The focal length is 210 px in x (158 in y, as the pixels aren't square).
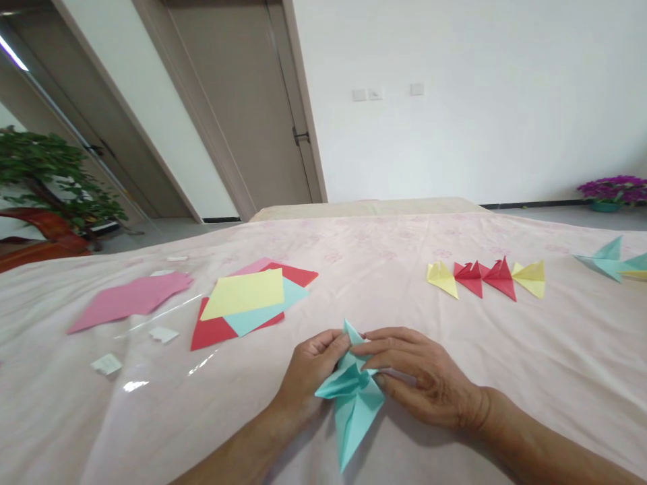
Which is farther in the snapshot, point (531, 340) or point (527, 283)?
point (527, 283)

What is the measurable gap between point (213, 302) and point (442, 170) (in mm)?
2221

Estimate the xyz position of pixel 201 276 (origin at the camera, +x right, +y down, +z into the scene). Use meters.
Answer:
(-0.300, 0.112, 0.582)

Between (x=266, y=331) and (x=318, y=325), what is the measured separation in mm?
91

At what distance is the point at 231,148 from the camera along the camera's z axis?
193.8cm

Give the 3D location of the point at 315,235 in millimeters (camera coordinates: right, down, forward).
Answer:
(-22, -32, 720)

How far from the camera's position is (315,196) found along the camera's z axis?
2157 mm

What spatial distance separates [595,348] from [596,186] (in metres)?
2.373

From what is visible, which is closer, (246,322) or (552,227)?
(246,322)

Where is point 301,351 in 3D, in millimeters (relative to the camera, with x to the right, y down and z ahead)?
(-25, 179, 272)

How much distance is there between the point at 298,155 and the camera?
75.03 inches

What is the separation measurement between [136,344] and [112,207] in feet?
7.971

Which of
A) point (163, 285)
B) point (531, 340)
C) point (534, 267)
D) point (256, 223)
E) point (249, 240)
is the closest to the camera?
point (531, 340)

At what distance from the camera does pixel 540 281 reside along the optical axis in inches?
14.75

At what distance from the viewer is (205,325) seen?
0.425 meters

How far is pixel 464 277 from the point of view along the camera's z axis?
415 millimetres

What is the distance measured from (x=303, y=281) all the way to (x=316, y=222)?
1.327 feet

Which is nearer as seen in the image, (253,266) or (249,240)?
(253,266)

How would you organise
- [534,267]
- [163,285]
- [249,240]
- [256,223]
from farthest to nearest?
[256,223] > [249,240] > [163,285] > [534,267]

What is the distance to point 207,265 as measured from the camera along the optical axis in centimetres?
63.4

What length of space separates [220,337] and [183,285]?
0.238m

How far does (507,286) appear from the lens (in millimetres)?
379

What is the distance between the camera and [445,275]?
0.435 m
